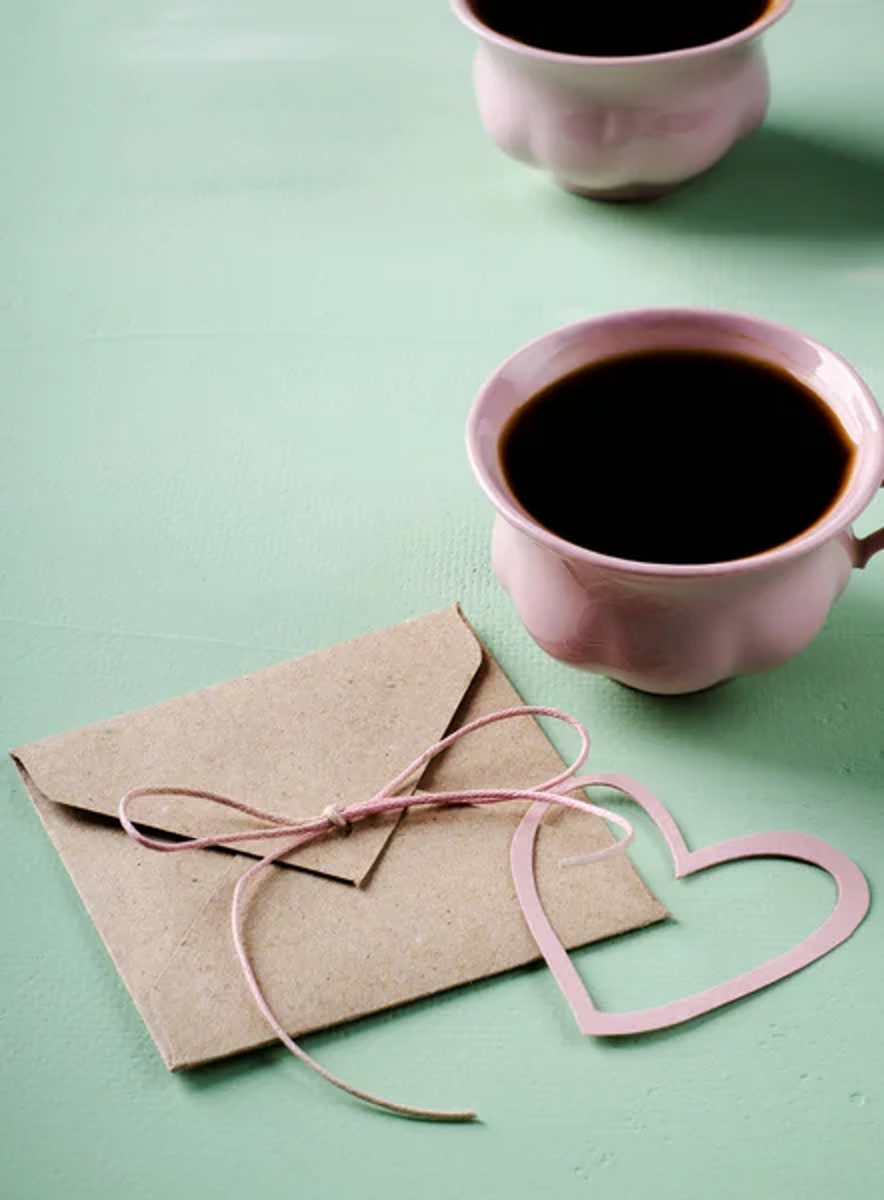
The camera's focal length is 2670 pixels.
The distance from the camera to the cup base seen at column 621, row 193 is 0.723 metres.
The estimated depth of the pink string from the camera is 0.583 metres.
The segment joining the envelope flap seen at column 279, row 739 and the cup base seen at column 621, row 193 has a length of 0.205 metres.
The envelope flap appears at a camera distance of 0.602 metres.
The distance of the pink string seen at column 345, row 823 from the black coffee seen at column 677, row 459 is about 0.109 metres.
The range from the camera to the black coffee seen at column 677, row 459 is 0.594 metres.
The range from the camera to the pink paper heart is 0.577 metres.
